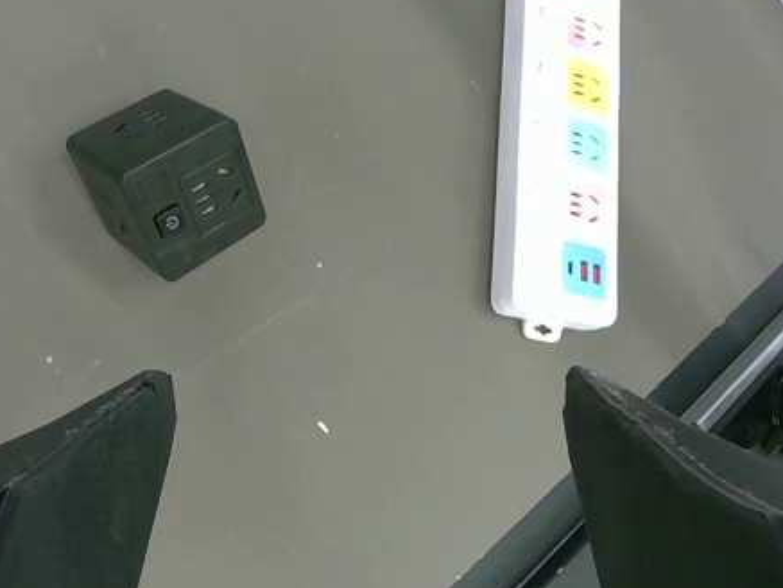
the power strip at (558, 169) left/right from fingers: right 0.119m
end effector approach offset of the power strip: 0.263m
